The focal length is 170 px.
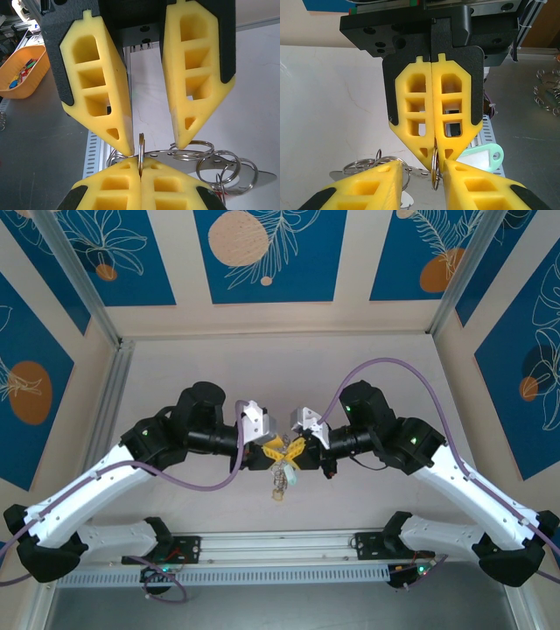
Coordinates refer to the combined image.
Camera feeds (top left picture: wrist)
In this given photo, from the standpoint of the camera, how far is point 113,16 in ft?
0.317

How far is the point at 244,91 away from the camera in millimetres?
466

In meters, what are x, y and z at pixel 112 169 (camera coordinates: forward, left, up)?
(0.076, 0.012, -0.029)

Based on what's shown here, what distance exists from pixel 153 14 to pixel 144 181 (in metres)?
0.089

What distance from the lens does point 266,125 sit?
1.316ft

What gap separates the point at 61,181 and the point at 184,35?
1.501 ft

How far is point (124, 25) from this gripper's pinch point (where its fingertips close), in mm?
84

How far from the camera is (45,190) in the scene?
0.413 metres

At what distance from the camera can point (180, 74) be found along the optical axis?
71 mm

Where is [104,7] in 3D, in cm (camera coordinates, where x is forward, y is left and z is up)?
(7.9, 1.6, 4.5)

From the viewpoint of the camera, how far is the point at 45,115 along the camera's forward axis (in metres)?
0.556

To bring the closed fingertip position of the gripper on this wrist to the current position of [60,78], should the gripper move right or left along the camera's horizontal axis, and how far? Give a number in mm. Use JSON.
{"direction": "left", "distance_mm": 35}

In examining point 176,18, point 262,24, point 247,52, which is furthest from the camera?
point 262,24

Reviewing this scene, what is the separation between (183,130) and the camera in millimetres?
76

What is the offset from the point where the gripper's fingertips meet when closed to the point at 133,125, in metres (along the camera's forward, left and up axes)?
(0.377, 0.016, -0.023)

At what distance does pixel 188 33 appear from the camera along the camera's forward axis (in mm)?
76

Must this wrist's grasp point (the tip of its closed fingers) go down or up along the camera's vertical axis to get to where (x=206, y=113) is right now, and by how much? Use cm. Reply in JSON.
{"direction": "up", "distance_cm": 3.0}

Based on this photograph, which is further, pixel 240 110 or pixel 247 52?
pixel 247 52

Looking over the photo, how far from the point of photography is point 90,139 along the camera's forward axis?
47.2 centimetres

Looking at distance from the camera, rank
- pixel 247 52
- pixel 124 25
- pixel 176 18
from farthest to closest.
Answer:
pixel 247 52
pixel 124 25
pixel 176 18

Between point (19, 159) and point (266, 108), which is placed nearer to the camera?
point (266, 108)

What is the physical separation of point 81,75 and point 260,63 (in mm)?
595

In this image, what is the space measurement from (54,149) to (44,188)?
0.099 m

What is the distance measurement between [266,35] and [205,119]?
68.2 centimetres

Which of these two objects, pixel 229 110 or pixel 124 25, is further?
pixel 229 110

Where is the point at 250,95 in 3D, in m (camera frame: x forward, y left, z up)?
(0.453, -0.297, 0.024)

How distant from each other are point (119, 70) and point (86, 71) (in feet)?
0.077
